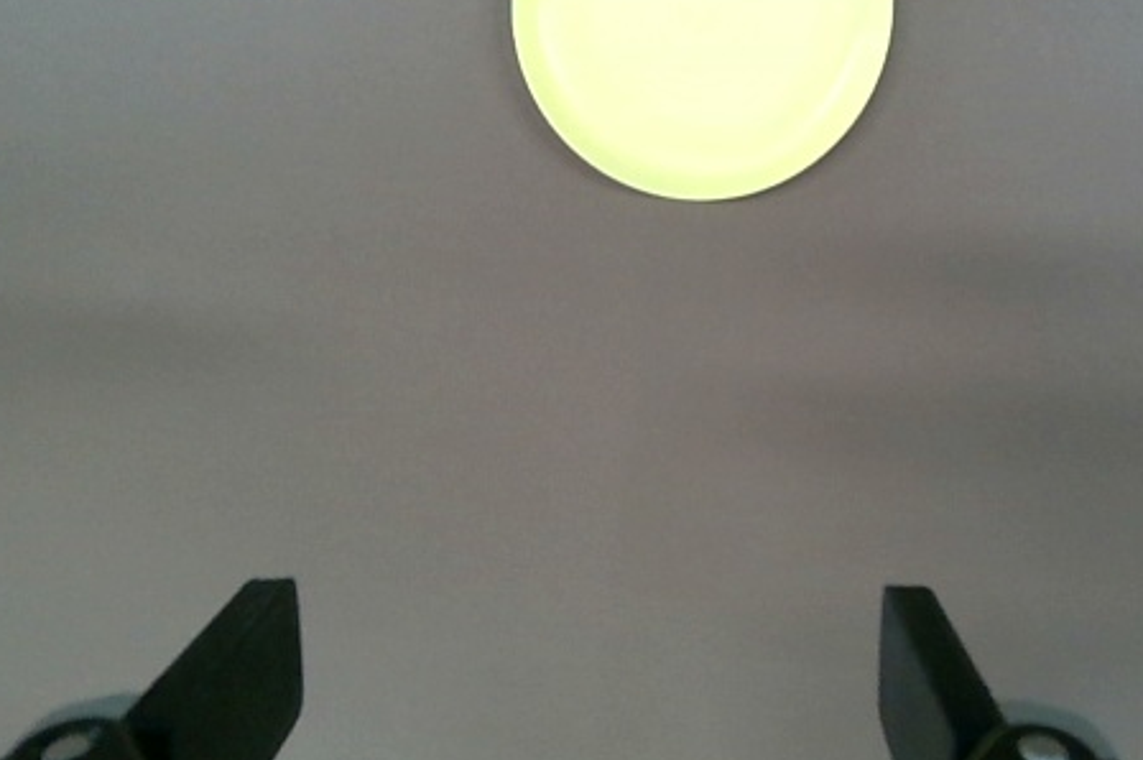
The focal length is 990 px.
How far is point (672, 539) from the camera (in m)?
0.55
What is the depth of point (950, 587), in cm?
55.2
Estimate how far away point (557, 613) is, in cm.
56.1
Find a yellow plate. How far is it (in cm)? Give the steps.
Position in the image: (702, 6)
Endpoints: (511, 5), (891, 5)
Apparent size = 891 − 511 = 380 px
True size ≈ 18.7 cm
Depth = focal length × true size ÷ apparent size = 990 × 18.7 ÷ 380 = 48.7 cm
